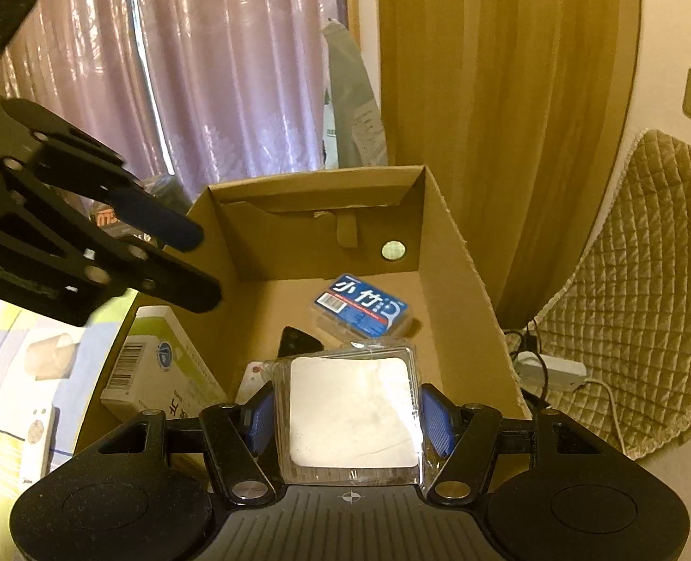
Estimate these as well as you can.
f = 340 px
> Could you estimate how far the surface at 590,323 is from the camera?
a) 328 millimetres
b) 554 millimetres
b
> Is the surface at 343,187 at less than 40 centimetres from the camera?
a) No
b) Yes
b
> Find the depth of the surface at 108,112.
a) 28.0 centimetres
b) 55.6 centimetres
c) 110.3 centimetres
c
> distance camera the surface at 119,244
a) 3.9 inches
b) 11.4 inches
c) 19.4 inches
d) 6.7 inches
a
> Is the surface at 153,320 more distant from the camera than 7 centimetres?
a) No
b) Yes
b
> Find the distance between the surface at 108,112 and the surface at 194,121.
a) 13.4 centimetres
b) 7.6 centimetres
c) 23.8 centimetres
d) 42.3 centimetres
d
